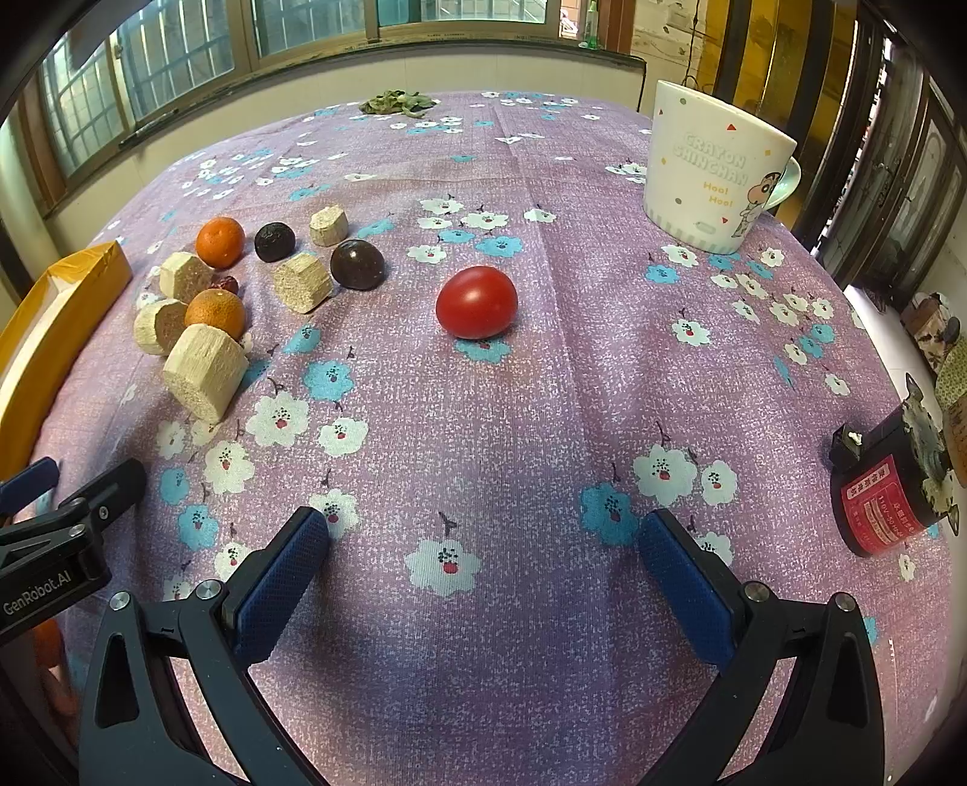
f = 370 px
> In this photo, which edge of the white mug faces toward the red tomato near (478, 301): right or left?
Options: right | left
left
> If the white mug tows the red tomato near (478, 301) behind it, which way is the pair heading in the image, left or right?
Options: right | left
right
